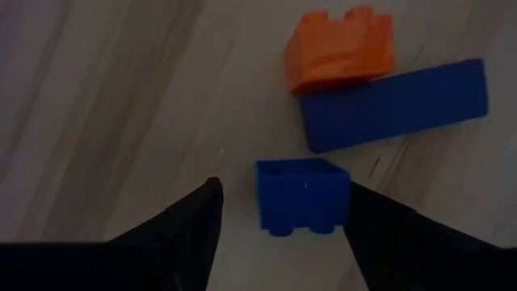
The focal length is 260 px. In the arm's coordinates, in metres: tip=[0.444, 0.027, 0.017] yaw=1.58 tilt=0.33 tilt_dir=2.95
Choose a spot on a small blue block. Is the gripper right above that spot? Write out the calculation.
Small blue block: pixel (303, 198)
Where the gripper would land: (284, 193)
Offset right in the image ≈ 0.003 m
Offset up in the image ≈ 0.003 m
Image right, in the arm's axes = (cos(yaw), sin(yaw)) = (cos(1.58), sin(1.58)) = (-0.009, 1.000)
Image up, in the arm's axes = (-sin(yaw), cos(yaw)) = (-1.000, -0.009)
Move = offset right × image right + offset up × image up = 0.003 × (-0.009, 1.000) + 0.003 × (-1.000, -0.009) = (-0.003, 0.003) m
Target = tip + move = (0.444, 0.027) + (-0.003, 0.003) = (0.441, 0.030) m
Distance to move = √((-0.003)² + 0.003²) = 0.004 m
Lined up (within 0.02 m)? 0.004 < 0.02, so yes
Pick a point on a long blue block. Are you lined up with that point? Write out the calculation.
Long blue block: pixel (396, 106)
Where the gripper would land: (284, 193)
Offset right in the image ≈ 0.046 m
Offset up in the image ≈ 0.037 m
Image right, in the arm's axes = (cos(yaw), sin(yaw)) = (cos(1.58), sin(1.58)) = (-0.009, 1.000)
Image up, in the arm's axes = (-sin(yaw), cos(yaw)) = (-1.000, -0.009)
Move = offset right × image right + offset up × image up = 0.046 × (-0.009, 1.000) + 0.037 × (-1.000, -0.009) = (-0.037, 0.046) m
Target = tip + move = (0.444, 0.027) + (-0.037, 0.046) = (0.407, 0.073) m
Distance to move = √((-0.037)² + 0.046²) = 0.059 m
Lined up (within 0.02 m)? 0.059 ≥ 0.02, so no
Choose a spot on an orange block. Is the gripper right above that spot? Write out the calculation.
Orange block: pixel (339, 48)
Where the gripper would land: (284, 193)
Offset right in the image ≈ 0.015 m
Offset up in the image ≈ 0.053 m
Image right, in the arm's axes = (cos(yaw), sin(yaw)) = (cos(1.58), sin(1.58)) = (-0.009, 1.000)
Image up, in the arm's axes = (-sin(yaw), cos(yaw)) = (-1.000, -0.009)
Move = offset right × image right + offset up × image up = 0.015 × (-0.009, 1.000) + 0.053 × (-1.000, -0.009) = (-0.053, 0.015) m
Target = tip + move = (0.444, 0.027) + (-0.053, 0.015) = (0.391, 0.042) m
Distance to move = √((-0.053)² + 0.015²) = 0.055 m
Lined up (within 0.02 m)? 0.055 ≥ 0.02, so no
